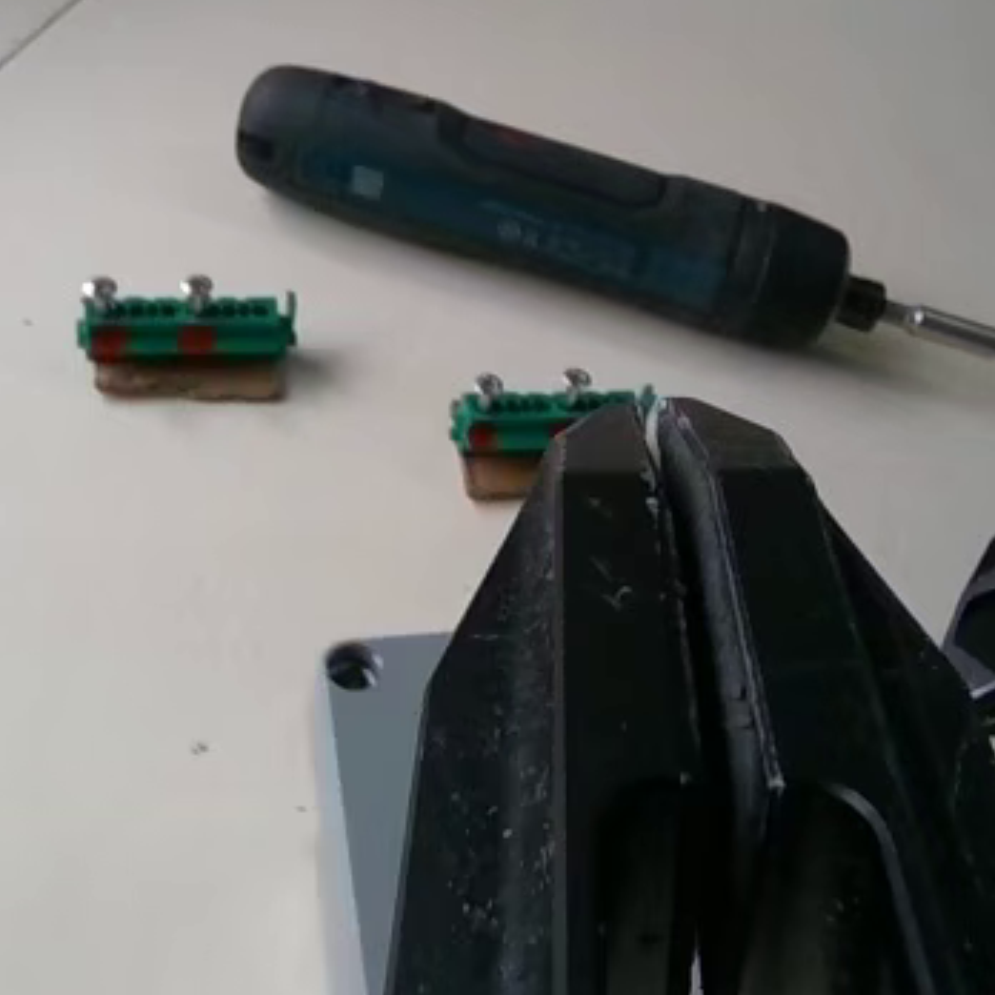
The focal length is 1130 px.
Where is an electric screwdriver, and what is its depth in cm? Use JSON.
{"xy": [573, 210], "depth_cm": 30.6}
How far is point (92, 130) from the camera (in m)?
0.33
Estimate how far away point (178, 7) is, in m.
0.38
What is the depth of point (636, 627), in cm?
6.5
